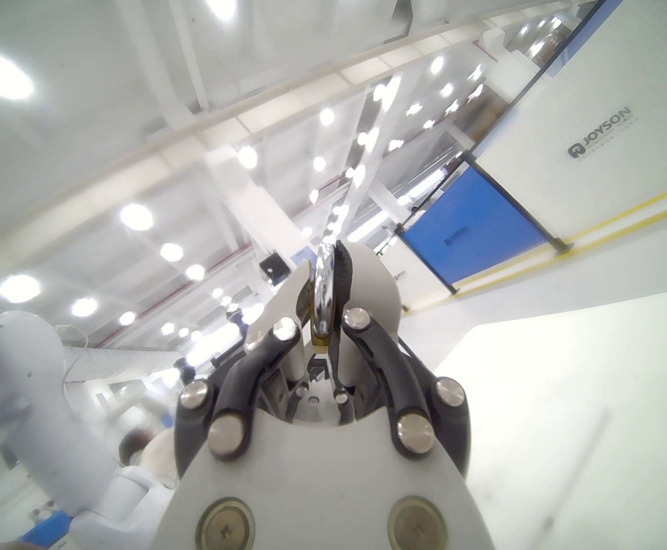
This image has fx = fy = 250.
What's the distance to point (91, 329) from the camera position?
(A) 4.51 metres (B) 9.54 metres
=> A
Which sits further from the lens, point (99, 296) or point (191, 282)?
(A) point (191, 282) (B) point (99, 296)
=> A
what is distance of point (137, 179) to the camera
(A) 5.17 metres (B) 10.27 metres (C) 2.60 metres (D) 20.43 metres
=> C
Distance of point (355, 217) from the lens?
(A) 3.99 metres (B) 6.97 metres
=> B
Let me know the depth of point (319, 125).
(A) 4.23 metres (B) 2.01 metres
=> A
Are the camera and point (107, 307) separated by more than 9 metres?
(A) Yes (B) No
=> B
